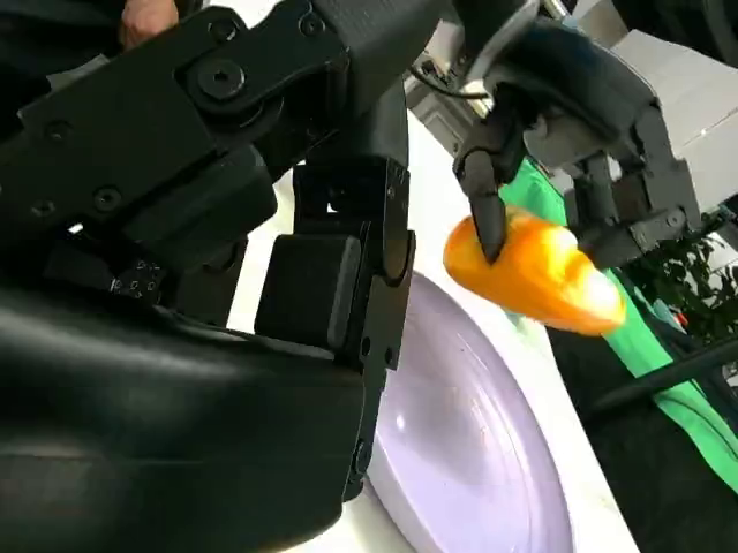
Q1. Say how far the roll at pixel x=536, y=271 is from pixel x=656, y=172. Report lengths in m.
A1. Close to 0.063 meters.

Q2. Say the depth of the roll at pixel x=536, y=271. Report lengths in m.
A2. 0.192 meters, roughly.

Q3. Tell me the distance from the viewpoint to pixel x=533, y=50. Report lengths in m.
A3. 0.178 meters, roughly.

Q4. For this image, determine the depth of pixel x=599, y=100. Report lengths in m.
A4. Depth: 0.172 meters.

Q5. Pixel x=656, y=172 is how far from the camera in m?
A5. Pixel x=656, y=172 sits about 0.184 meters away.

